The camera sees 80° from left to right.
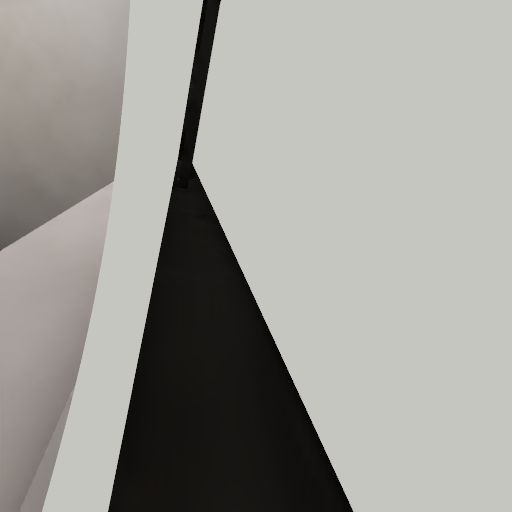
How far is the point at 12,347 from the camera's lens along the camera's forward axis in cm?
17.4

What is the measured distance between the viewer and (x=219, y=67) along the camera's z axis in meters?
0.82

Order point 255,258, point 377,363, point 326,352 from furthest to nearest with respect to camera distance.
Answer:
point 255,258, point 326,352, point 377,363

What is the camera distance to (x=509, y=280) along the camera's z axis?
0.06m

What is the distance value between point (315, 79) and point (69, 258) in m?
0.27

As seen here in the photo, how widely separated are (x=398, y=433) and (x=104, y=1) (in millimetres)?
1931

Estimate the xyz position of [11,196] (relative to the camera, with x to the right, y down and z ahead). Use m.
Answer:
(-1.267, -0.308, 1.581)

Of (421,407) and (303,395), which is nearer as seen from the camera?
(421,407)

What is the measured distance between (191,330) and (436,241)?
0.12m

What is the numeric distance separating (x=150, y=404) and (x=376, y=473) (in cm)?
7.7

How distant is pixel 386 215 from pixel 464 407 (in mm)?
57

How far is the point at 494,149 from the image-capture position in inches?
2.69

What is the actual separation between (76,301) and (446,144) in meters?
0.25

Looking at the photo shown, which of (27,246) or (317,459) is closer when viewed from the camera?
(317,459)

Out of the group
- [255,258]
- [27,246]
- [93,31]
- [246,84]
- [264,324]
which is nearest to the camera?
[264,324]

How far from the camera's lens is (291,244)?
0.557 feet

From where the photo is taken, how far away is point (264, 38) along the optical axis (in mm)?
323

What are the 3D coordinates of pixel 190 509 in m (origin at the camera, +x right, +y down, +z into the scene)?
(-0.018, 0.069, 0.083)

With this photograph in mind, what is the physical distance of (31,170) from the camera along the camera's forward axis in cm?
156.1

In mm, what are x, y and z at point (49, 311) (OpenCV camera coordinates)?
(-143, 39, 212)

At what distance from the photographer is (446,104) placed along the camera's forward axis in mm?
83

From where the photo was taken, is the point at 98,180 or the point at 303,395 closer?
the point at 303,395

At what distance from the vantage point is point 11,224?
162.6 cm
